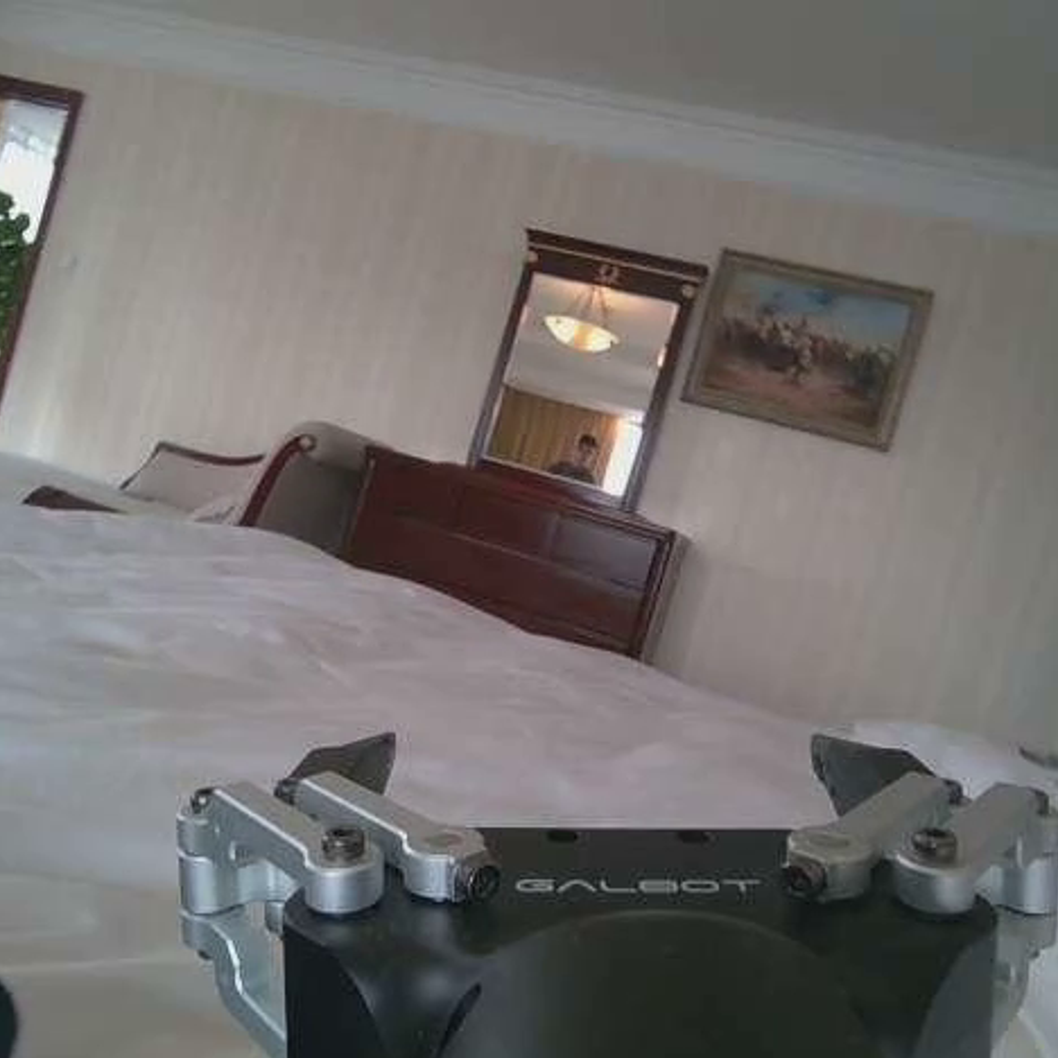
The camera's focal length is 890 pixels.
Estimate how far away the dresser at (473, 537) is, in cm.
321.0
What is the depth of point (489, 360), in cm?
362.0
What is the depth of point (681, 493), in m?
3.448
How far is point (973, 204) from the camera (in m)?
3.237
